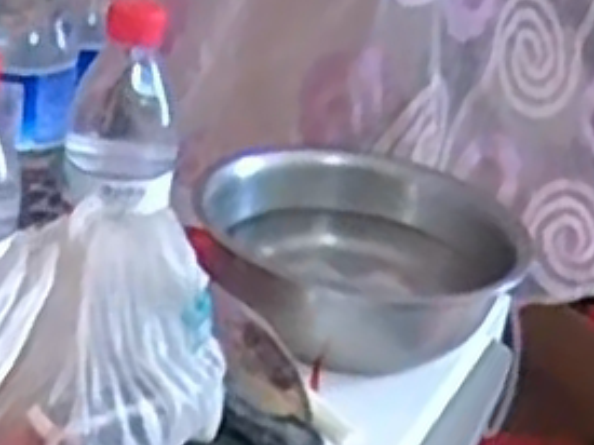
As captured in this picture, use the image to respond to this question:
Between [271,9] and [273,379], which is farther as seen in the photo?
[271,9]

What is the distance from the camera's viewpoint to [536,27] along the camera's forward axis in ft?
3.546

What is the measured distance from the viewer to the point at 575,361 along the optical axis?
1.761m

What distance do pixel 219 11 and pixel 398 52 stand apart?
0.134m

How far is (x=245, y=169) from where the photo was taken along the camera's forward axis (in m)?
0.844

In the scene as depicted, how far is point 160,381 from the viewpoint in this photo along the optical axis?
0.526 m

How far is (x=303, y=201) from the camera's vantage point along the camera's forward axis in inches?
35.34

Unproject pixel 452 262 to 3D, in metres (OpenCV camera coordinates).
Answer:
(0.100, 0.026, 0.869)

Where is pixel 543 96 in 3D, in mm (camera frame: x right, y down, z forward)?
(198, -103, 1091)

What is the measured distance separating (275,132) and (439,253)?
197 millimetres

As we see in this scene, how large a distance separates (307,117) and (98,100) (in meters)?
0.219

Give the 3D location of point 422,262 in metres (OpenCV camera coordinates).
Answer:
(0.081, 0.026, 0.867)

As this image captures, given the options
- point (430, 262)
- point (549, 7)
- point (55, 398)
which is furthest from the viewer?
point (549, 7)

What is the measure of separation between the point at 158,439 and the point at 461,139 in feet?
1.817

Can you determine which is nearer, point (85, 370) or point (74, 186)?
point (85, 370)

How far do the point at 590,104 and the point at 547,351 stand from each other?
0.654 metres

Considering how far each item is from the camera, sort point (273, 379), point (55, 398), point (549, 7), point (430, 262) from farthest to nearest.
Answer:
point (549, 7)
point (430, 262)
point (273, 379)
point (55, 398)

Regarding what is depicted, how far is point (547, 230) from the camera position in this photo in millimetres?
1143

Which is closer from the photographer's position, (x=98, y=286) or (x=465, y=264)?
(x=98, y=286)

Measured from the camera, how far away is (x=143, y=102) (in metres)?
0.738

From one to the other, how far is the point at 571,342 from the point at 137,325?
1.296 m

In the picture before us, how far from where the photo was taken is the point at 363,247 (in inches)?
34.45

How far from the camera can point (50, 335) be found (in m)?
0.520
